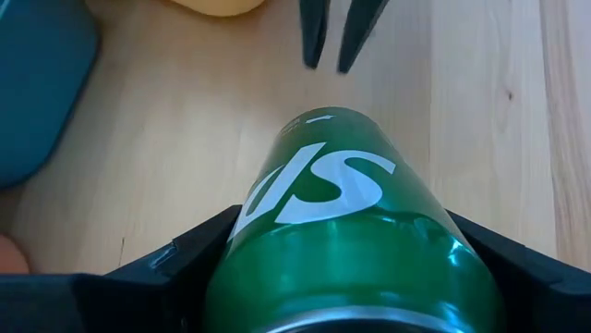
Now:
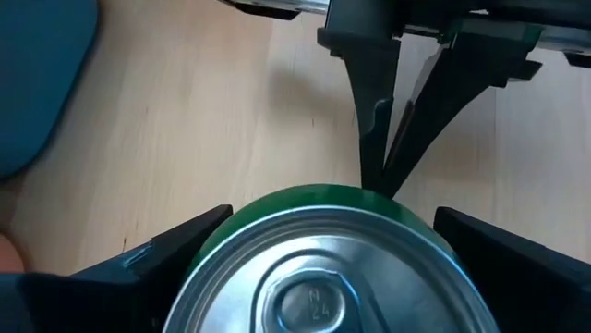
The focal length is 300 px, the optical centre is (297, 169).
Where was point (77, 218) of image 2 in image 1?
[78, 221]
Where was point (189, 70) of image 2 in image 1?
[182, 92]
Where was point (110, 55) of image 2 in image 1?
[109, 76]
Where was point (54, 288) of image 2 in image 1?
on the gripper
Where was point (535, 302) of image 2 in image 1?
on the gripper
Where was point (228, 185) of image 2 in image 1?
[216, 191]
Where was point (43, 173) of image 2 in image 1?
[45, 180]
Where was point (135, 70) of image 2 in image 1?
[132, 90]
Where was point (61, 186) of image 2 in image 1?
[62, 192]
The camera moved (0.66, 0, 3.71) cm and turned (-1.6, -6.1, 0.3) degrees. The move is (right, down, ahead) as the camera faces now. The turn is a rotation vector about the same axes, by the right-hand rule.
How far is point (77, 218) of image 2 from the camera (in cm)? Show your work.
Match in image 1: (78, 221)
Lens distortion: small
With the camera's turn undone = (78, 221) rotated by (1.6, 6.1, -0.3) degrees = (125, 210)
Disparity in x = 125 − 77 = 48 px
Pixels from centre = 125 − 297 = -172 px
Depth = (focal length × move right − pixels from centre × move ahead) / disparity = (300 × 0.66 − (-172) × 3.71) / 48 = (198 − (-638.12)) / 48 = 836.12 / 48 = 17.4 cm
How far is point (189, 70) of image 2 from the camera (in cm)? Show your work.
Match in image 1: (182, 92)
Lens distortion: small
With the camera's turn undone = (182, 92) rotated by (1.6, 6.1, -0.3) degrees = (216, 86)
Disparity in x = 216 − 189 = 27 px
Pixels from centre = 216 − 297 = -81 px
Depth = (focal length × move right − pixels from centre × move ahead) / disparity = (300 × 0.66 − (-81) × 3.71) / 27 = (198 − (-300.51)) / 27 = 498.51 / 27 = 18.5 cm
